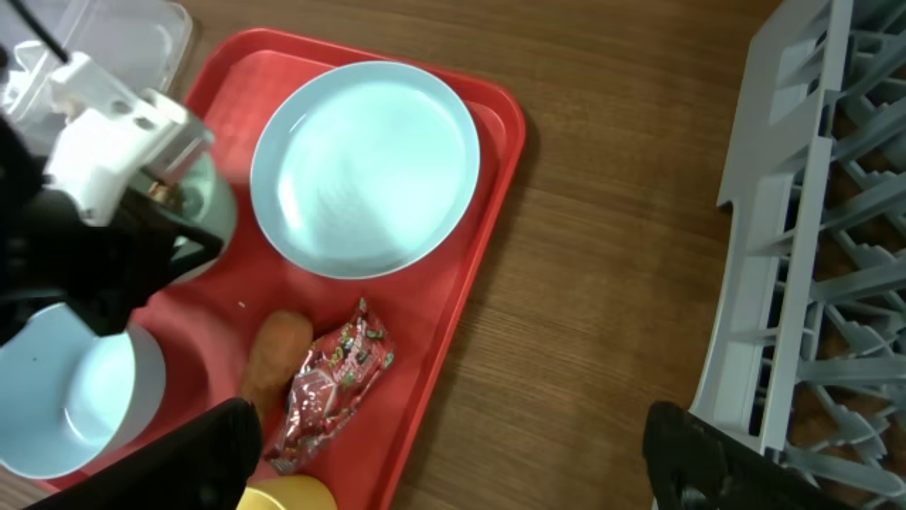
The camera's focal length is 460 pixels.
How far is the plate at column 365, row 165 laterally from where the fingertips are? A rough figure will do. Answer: 7 centimeters left
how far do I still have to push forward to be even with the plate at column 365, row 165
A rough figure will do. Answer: 30 centimeters
